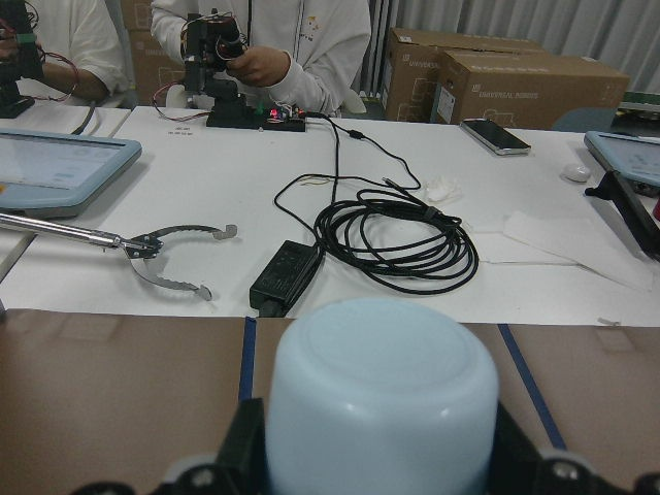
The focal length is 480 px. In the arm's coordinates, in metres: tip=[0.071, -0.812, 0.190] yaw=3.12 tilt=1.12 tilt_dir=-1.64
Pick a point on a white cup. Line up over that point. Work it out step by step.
White cup: at (384, 402)
Going straight down, the gripper lands at: (367, 420)
Offset right in the image ≈ -0.004 m
Offset up in the image ≈ -0.033 m (measured in the arm's xy plane; from this camera angle, the point appears above the landing spot)
Image right, in the arm's axes = (cos(yaw), sin(yaw)) = (cos(3.12), sin(3.12)) = (-1.000, 0.022)
Image up, in the arm's axes = (-sin(yaw), cos(yaw)) = (-0.022, -1.000)
Move = offset right × image right + offset up × image up = -0.004 × (-1.000, 0.022) + (-0.033) × (-0.022, -1.000) = (0.005, 0.033) m
New position = tip + move = (0.071, -0.812) + (0.005, 0.033) = (0.076, -0.779) m
Length of the move = √(0.005² + 0.033²) = 0.033 m
Lined up to begin with (within 0.02 m)? 0.033 ≥ 0.02, so no
